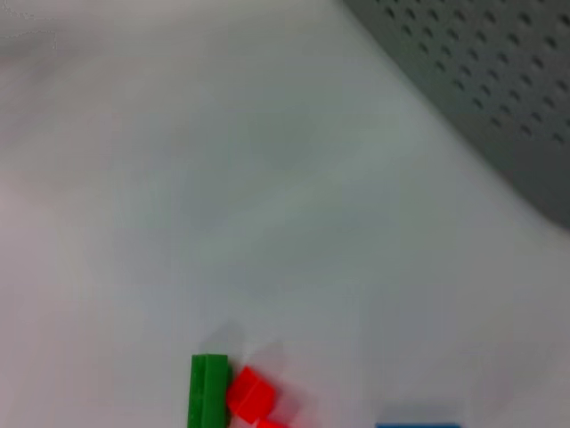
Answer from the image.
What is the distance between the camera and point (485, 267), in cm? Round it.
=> roughly 23 cm
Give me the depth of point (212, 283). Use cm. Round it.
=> roughly 23 cm
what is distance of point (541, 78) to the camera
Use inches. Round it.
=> roughly 7 in
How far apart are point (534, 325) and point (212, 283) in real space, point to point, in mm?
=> roughly 135 mm
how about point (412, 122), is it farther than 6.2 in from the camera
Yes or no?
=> yes
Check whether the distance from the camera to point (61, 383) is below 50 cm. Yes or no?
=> yes
